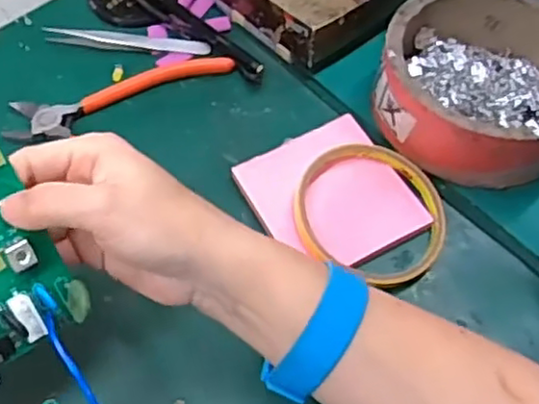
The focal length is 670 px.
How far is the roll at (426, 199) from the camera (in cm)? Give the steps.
Edge pixels: (293, 216), (446, 216)
Real size parallel to the image plane ≈ 8.7 cm
Size in the image = 446 - 293 = 153 px
Depth = focal length * real size / size in the image = 670 * 8.7 / 153 = 38.1 cm
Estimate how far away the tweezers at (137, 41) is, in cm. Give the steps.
Edge pixels: (47, 35), (210, 47)
Real size parallel to the image plane ≈ 11.4 cm
Size in the image = sqrt((210 - 47)^2 + (47 - 35)^2) = 163 px
Depth = focal length * real size / size in the image = 670 * 11.4 / 163 = 46.9 cm
